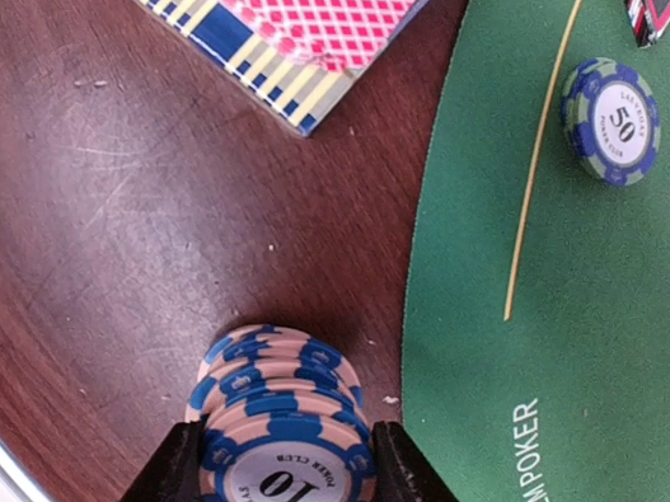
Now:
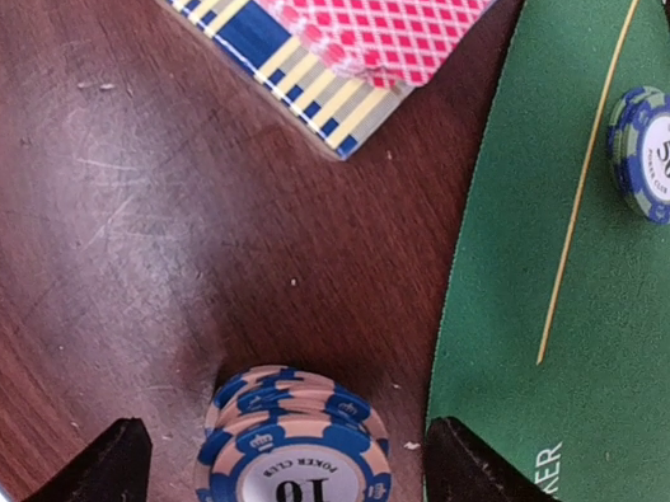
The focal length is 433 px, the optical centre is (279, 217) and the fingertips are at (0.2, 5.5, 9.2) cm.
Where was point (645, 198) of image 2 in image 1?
[599, 162]
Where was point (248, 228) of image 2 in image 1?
[229, 201]
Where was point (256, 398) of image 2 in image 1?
[239, 350]
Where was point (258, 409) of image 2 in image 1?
[240, 357]
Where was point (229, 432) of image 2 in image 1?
[216, 377]
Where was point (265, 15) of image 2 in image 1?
[230, 15]
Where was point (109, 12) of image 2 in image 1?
[99, 17]
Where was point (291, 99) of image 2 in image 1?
[257, 86]
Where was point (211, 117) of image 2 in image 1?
[192, 105]
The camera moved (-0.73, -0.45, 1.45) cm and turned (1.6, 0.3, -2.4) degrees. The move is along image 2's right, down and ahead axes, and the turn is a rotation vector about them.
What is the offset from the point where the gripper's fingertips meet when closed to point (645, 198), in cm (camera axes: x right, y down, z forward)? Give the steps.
Same point in image 1: (599, 162)
Lens distortion: too large to triangulate
Depth ≈ 9.4 cm
Right of the camera ≈ 10.6 cm
Down from the camera ≈ -0.5 cm
Offset = (right, down, depth) - fingertips = (10.6, -0.5, 9.4) - (0.2, 5.5, 9.2) = (10.4, -6.0, 0.2) cm
Would the fingertips close on that exact spot? no
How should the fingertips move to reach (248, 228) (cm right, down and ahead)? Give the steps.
Same point in image 1: (229, 201)
Lens distortion: small
Corrected for the turn = (229, 201) rotated by (-1.6, -0.3, 2.4) degrees = (227, 211)
Disparity in x = 227 - 248 = -21 px
Pixels from centre = 227 - 279 = -52 px
Depth = (focal length · move right - pixels from centre · move ahead) / disparity = (433 · (-0.73) - (-52) · 1.45) / (-21) = (-316.09 - (-75.4)) / (-21) = -240.69 / (-21) = 11.5 cm
Right of the camera = (x - centre x) · depth / focal length = (248 - 279) · 11.5 / 433 = -0.8 cm
Down from the camera = (y - centre y) · depth / focal length = (228 - 217) · 11.5 / 433 = 0.3 cm
Offset = (right, down, depth) - fingertips = (-0.8, 0.3, 11.5) - (0.2, 5.5, 9.2) = (-1.0, -5.2, 2.3) cm
Would the fingertips close on that exact spot? no
